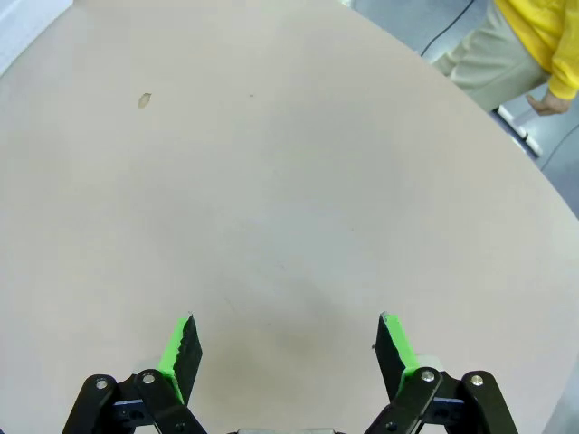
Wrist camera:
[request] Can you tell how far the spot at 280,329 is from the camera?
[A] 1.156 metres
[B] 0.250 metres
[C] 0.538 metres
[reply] [B] 0.250 metres
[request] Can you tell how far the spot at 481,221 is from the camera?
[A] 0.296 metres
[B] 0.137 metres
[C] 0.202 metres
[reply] [A] 0.296 metres
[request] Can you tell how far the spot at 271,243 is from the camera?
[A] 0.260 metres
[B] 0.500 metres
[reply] [A] 0.260 metres
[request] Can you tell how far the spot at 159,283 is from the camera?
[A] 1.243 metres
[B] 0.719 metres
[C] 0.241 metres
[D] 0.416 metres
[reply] [C] 0.241 metres
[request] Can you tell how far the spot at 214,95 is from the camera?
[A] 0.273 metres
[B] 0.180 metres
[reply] [A] 0.273 metres
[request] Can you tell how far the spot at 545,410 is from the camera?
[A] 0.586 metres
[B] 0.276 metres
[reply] [B] 0.276 metres
